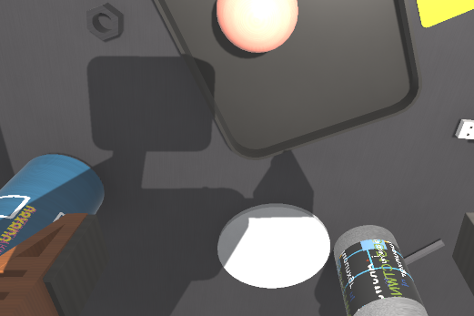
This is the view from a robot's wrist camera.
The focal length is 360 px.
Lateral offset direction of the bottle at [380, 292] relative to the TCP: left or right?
right
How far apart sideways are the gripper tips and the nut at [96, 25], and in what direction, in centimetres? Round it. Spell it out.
left by ten centimetres
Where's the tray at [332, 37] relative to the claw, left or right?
right
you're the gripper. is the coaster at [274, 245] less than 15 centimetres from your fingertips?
nope
